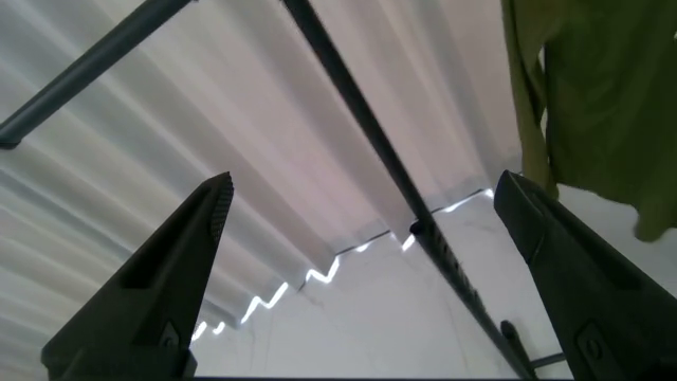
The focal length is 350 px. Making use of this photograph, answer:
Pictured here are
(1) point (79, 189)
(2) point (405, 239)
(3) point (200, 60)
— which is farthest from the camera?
(2) point (405, 239)

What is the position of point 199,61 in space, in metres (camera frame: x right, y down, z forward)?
(-0.392, -0.372, 0.979)

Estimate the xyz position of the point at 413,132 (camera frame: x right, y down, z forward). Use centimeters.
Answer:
(26.8, -20.5, 119.8)

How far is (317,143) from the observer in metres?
1.153

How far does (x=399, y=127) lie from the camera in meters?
1.184

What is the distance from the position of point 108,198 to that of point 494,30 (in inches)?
54.15

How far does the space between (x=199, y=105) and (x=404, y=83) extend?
645mm

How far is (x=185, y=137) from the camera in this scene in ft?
3.625

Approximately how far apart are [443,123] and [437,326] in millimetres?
683

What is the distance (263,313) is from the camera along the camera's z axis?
1.619 meters

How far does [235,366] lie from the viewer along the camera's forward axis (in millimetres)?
1492

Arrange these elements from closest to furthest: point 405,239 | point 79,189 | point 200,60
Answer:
1. point 200,60
2. point 79,189
3. point 405,239

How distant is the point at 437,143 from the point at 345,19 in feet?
1.760

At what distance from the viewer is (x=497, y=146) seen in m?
1.259

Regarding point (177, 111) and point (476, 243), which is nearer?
point (177, 111)

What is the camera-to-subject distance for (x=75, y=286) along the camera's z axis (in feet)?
4.876

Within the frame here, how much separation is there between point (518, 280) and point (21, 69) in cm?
158.1

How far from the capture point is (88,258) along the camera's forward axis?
1379mm

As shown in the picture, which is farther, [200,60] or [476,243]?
[476,243]

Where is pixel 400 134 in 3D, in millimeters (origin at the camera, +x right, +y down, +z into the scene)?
(225, -199, 1204)

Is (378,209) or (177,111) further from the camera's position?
(378,209)

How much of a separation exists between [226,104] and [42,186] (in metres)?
0.706

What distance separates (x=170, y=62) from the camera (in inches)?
38.40
